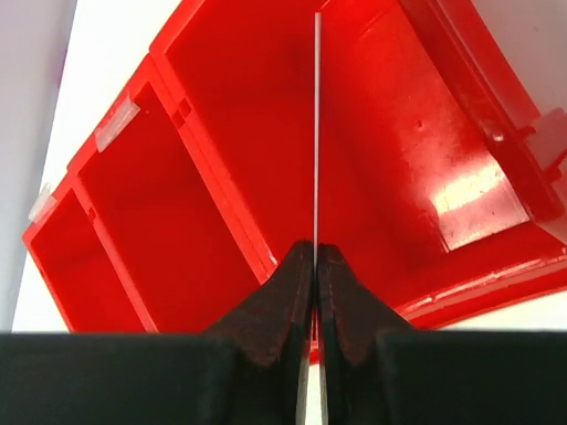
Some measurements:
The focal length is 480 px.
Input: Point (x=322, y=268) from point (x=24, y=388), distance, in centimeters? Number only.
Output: 8.7
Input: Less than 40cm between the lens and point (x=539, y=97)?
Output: yes
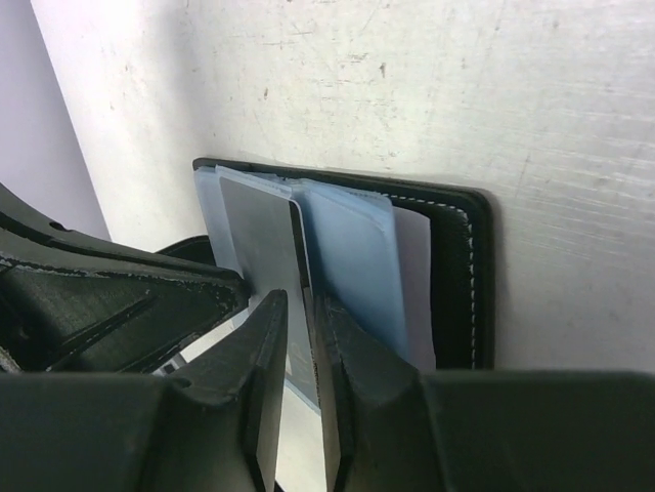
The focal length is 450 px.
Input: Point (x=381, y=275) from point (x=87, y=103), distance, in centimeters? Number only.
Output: 38.0
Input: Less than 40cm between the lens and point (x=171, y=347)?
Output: yes
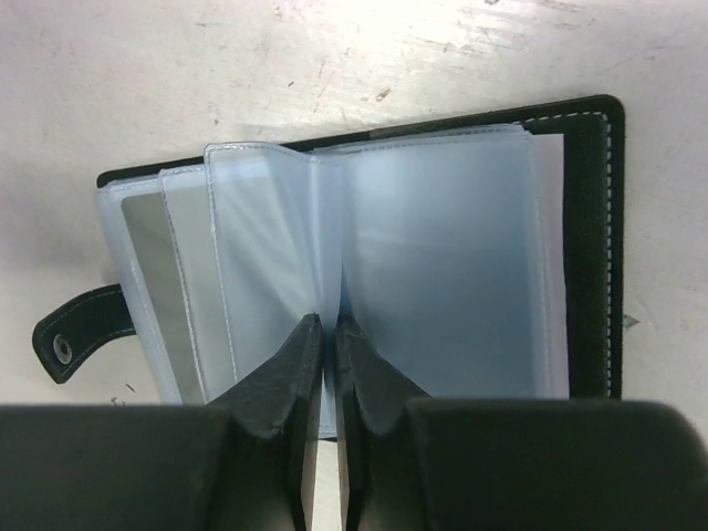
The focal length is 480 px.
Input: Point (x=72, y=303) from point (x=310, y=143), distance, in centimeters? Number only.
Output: 9.8
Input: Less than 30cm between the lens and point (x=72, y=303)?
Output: yes
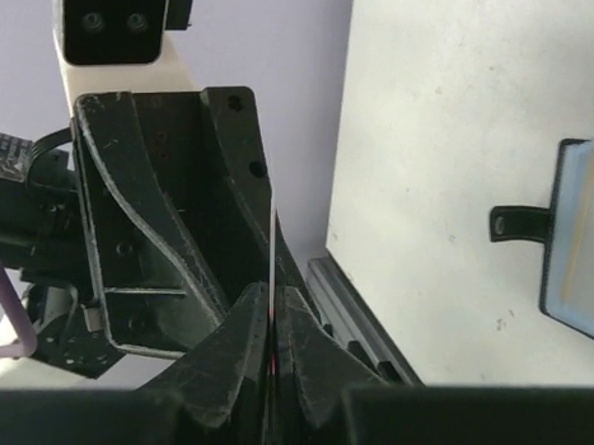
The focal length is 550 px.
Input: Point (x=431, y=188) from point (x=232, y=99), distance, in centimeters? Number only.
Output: 26.9
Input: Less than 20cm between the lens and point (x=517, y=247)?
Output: no
